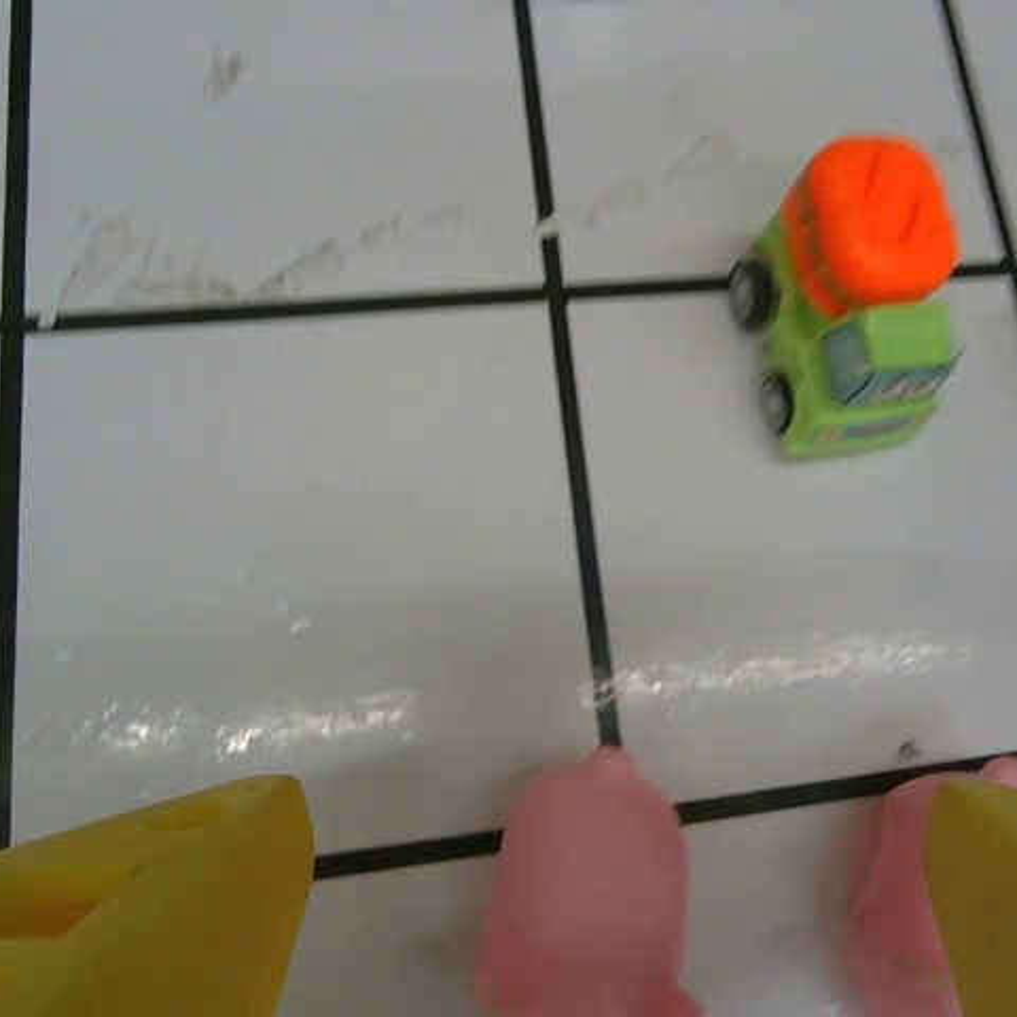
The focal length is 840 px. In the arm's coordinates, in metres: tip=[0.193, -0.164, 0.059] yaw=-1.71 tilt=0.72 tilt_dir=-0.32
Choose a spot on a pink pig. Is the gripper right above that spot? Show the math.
Pink pig: pixel (583, 931)
Where the gripper would land: (580, 793)
Gap right in the picture ≈ 0.001 m
Gap up in the picture ≈ -0.018 m
Picture right, in the arm's axes = (cos(yaw), sin(yaw)) = (cos(-1.71), sin(-1.71)) = (-0.139, -0.990)
Picture up, in the arm's axes = (-sin(yaw), cos(yaw)) = (0.990, -0.139)
Move = gap right × picture right + gap up × picture up = 0.001 × (-0.139, -0.990) + (-0.018) × (0.990, -0.139) = (-0.018, 0.002) m
Goal = tip + move = (0.193, -0.164) + (-0.018, 0.002) = (0.175, -0.162) m
Distance to move = √((-0.018)² + 0.002²) = 0.018 m
Lined up (within 0.02 m)? 0.018 < 0.02, so yes
